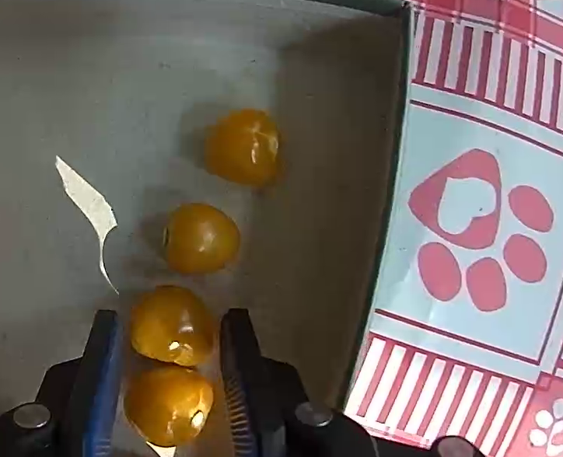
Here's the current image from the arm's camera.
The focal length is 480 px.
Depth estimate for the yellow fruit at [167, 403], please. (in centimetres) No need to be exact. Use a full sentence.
Relative to the camera, the yellow fruit at [167, 403] sits at a depth of 11 cm.
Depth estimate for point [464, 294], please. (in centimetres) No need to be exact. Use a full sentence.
Relative to the camera, point [464, 294] sits at a depth of 13 cm.
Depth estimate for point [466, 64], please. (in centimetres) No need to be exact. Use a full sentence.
Relative to the camera, point [466, 64] sits at a depth of 14 cm.
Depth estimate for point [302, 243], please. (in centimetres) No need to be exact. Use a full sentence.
Relative to the camera, point [302, 243] sits at a depth of 13 cm.
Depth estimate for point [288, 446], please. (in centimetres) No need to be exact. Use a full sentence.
Relative to the camera, point [288, 446] sits at a depth of 8 cm.
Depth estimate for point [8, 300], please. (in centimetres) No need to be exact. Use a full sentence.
Relative to the camera, point [8, 300] sits at a depth of 14 cm.
